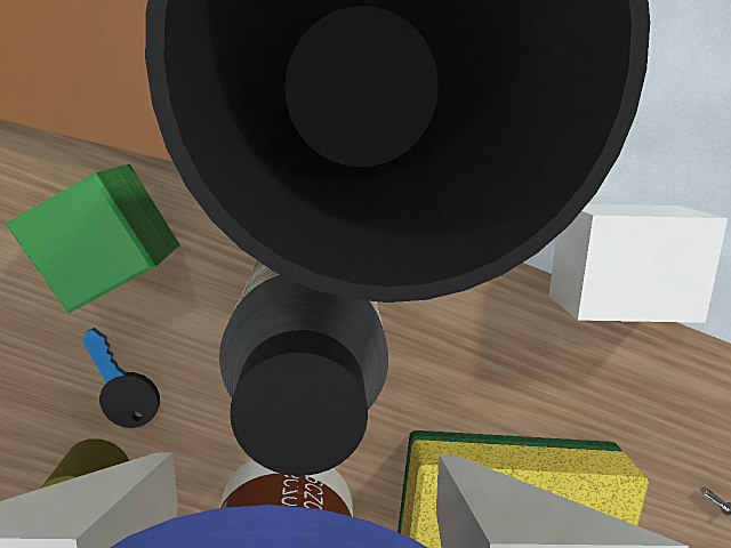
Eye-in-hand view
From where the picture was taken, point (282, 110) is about 18.2 centimeters away.
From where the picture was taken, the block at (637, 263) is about 19.0 centimeters away.
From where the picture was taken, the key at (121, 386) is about 21.5 centimeters away.
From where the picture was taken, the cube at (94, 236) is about 17.0 centimeters away.
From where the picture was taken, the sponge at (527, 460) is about 21.7 centimeters away.
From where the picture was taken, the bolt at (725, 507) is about 24.6 centimeters away.
